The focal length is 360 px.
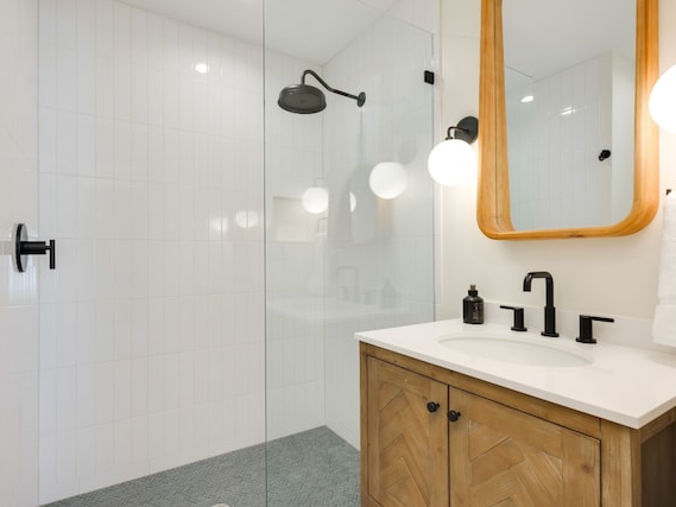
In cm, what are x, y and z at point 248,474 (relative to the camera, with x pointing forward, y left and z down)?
(192, 48, 119)

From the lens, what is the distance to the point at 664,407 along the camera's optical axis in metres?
0.72

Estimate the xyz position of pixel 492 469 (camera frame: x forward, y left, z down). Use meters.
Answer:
(0.90, -0.38, 0.53)

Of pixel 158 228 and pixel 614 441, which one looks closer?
pixel 614 441

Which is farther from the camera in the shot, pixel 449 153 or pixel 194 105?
pixel 194 105

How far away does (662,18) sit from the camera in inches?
41.8

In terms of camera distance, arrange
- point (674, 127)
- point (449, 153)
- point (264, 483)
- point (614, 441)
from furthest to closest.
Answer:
point (264, 483) → point (449, 153) → point (674, 127) → point (614, 441)

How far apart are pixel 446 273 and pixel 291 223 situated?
0.79 metres

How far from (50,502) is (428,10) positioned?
300cm

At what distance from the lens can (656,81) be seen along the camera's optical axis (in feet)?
3.50

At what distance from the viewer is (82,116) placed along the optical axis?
68.9 inches

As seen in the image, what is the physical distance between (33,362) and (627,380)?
83.7 inches

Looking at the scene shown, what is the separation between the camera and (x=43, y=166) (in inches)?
65.4

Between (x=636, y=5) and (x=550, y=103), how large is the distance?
0.33 metres

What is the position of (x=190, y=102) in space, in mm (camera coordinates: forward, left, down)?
(2034, 851, -869)

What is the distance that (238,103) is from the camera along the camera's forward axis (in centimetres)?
217

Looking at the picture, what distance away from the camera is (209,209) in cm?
209

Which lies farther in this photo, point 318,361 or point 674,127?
point 318,361

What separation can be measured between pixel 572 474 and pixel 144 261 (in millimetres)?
1963

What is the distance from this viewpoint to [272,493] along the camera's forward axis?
4.95ft

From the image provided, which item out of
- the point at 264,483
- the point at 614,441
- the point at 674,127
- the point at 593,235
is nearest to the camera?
the point at 614,441

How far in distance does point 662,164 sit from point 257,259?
1.88 metres

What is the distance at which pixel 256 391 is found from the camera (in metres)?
2.22
